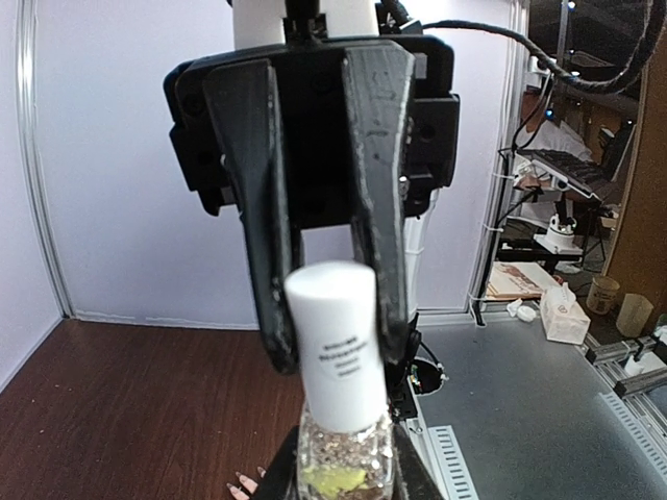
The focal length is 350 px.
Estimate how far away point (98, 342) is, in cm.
61.4
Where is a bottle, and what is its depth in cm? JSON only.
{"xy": [346, 438], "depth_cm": 6.4}
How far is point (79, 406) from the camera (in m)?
0.45
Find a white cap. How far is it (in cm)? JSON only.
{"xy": [329, 294], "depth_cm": 5.5}
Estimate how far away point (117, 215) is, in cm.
63.5
